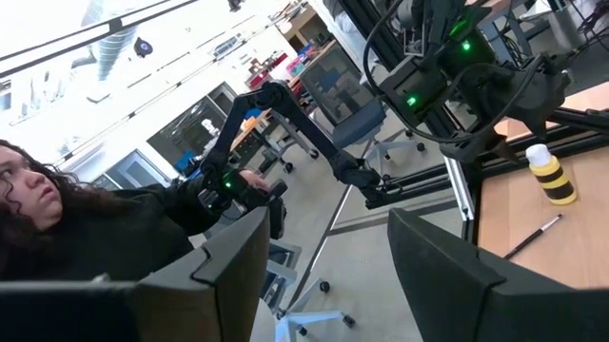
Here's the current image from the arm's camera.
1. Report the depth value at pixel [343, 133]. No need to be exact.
267 centimetres from the camera.
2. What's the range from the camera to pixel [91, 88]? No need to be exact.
I'd say 405 centimetres.
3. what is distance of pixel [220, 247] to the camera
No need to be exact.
Roughly 7 centimetres from the viewpoint.
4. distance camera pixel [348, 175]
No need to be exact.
Roughly 76 centimetres.
